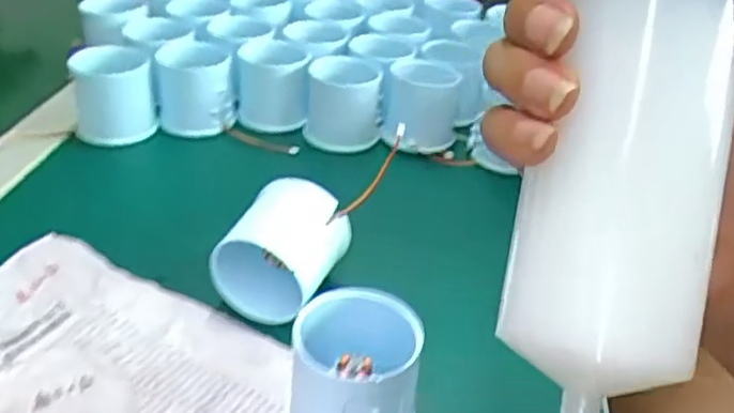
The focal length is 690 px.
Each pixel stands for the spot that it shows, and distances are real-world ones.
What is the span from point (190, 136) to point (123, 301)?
0.183 metres

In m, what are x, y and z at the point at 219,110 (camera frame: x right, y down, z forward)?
(-0.106, -0.069, 0.502)

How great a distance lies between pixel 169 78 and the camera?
1.595 ft

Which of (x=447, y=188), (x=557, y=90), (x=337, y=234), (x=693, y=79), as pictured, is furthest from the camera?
(x=447, y=188)

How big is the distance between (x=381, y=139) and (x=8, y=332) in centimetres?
27.8

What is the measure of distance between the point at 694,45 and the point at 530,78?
50 mm

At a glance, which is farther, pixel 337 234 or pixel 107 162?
pixel 107 162

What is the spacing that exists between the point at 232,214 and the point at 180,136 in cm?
8.5

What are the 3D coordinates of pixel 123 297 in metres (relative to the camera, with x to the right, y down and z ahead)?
(-0.123, 0.046, 0.351)

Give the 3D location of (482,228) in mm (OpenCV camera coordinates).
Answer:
(89, 17, 539)

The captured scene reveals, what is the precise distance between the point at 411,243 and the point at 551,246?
1.160ft

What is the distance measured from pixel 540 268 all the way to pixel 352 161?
1.037ft

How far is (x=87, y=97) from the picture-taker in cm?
47.9

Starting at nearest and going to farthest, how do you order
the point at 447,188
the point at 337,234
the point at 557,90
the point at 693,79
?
the point at 557,90 < the point at 693,79 < the point at 337,234 < the point at 447,188

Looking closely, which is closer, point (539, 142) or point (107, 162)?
point (539, 142)

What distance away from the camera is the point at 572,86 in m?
0.176

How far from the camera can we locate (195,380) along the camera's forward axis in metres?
0.315

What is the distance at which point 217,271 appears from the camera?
342 mm

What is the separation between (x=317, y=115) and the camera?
0.508 metres

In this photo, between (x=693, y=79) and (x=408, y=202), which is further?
(x=408, y=202)

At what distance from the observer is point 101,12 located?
1.822 feet

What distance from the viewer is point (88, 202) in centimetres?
56.6

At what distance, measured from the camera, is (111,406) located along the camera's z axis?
0.295 meters
